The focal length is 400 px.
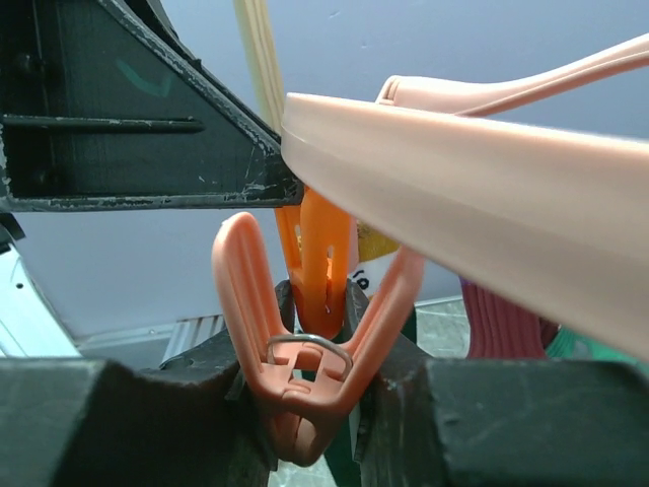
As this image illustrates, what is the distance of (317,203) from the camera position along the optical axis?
0.12 m

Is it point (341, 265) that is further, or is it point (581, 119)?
point (581, 119)

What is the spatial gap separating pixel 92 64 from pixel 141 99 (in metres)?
0.02

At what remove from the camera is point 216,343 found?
8.8 centimetres

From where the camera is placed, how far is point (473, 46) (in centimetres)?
51.7

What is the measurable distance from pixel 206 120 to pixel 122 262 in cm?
62.5

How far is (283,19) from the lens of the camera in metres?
0.48

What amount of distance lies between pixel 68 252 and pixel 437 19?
25.46 inches

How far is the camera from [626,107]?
1.875 ft

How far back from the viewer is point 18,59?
0.10 metres

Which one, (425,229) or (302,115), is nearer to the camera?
(425,229)

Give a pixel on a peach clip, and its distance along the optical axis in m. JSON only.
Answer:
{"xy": [305, 407], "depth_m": 0.080}

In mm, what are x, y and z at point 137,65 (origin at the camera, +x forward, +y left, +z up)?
(113, 56, 50)

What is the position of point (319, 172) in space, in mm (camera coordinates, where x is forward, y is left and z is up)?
(86, 3, 15)

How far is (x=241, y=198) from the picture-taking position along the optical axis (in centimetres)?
12.3

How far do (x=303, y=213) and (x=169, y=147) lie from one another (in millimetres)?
44

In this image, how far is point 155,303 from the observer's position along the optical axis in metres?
0.71

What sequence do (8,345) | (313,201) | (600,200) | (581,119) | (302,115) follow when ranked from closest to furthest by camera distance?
(600,200), (302,115), (313,201), (8,345), (581,119)
